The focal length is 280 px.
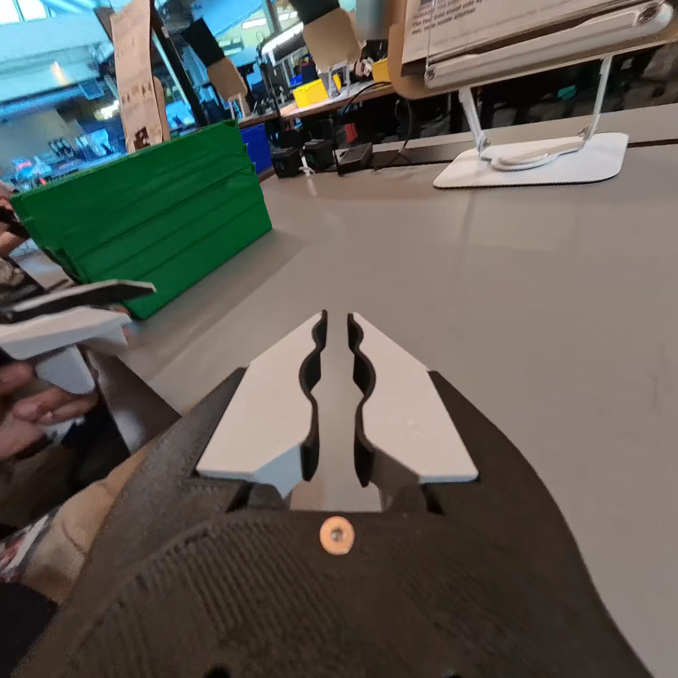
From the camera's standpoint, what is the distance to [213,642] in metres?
0.04

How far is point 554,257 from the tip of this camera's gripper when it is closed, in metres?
0.24

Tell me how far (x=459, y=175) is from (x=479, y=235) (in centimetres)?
19.3

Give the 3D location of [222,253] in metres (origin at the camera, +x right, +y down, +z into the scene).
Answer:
(-0.186, -0.137, 0.456)

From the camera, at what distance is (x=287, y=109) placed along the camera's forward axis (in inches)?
83.48

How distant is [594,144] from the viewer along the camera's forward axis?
1.314 feet

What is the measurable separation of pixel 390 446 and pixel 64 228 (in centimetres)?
40.7

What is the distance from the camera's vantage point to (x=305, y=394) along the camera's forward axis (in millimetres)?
87

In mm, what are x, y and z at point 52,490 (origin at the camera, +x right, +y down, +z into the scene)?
(-1151, 608, 1142)

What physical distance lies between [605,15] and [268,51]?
2.21 meters

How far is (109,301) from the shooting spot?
8.67 inches

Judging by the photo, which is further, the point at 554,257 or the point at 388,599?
the point at 554,257

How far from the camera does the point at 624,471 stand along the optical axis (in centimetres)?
14.5

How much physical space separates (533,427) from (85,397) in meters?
0.34

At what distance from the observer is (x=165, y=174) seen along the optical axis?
0.36 m

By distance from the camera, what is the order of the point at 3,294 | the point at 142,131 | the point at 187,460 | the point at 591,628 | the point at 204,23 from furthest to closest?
the point at 204,23 → the point at 142,131 → the point at 3,294 → the point at 187,460 → the point at 591,628

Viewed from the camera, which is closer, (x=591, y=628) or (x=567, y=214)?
(x=591, y=628)

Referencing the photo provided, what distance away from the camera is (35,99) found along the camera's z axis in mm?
4204

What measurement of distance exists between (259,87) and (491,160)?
348.0 centimetres

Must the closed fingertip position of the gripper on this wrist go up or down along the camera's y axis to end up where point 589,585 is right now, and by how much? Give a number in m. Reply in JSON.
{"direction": "down", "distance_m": 0.056}

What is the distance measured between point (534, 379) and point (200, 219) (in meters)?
0.44

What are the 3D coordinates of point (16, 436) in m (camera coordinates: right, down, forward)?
(-0.242, 0.073, 0.213)

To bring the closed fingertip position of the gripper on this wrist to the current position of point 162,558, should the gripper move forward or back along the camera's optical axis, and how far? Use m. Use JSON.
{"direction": "back", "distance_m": 0.106}

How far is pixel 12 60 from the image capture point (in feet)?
12.96

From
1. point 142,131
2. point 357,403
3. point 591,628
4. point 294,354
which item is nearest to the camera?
point 591,628

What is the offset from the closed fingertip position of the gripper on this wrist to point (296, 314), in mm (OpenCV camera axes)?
(-47, -12, 160)

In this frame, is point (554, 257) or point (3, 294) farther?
point (3, 294)
